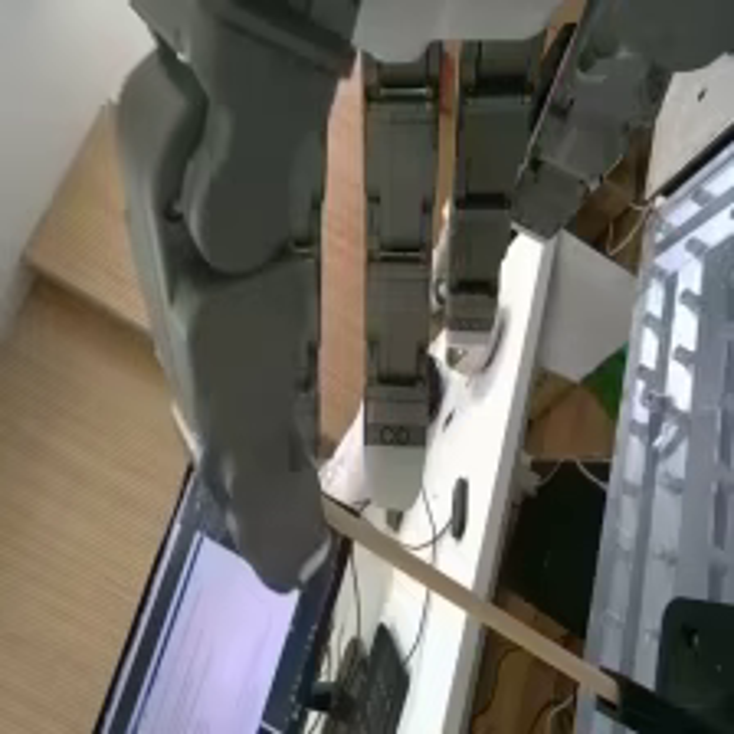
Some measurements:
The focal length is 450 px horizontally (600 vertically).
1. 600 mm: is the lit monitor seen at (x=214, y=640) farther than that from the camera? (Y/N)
Y.
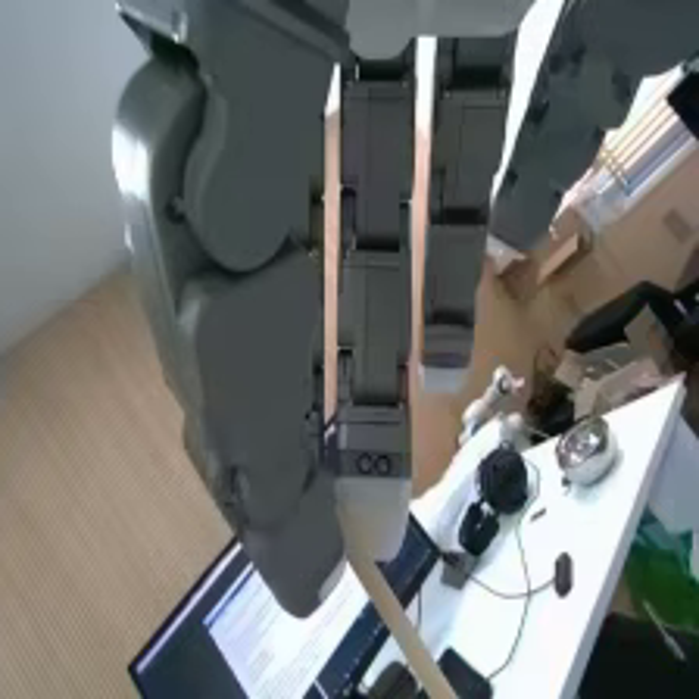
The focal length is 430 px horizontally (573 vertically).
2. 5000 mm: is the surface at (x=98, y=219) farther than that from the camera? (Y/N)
N.
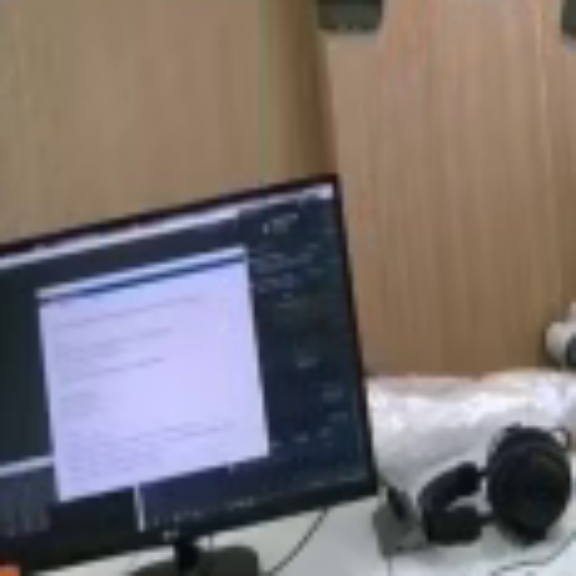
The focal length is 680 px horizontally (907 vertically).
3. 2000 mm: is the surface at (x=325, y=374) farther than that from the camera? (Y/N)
N.
